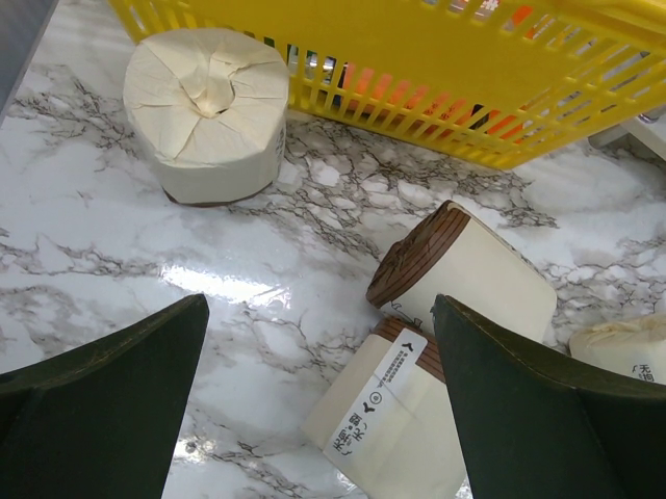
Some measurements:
> Would the left arm have the shorter reach to the roll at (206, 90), if arms stood at the photo's left and right edges?
A) yes
B) no
A
> If the yellow basket at (472, 82) were pushed a little toward the right edge of the frame, would it get farther from the centre?
A) yes
B) no
A
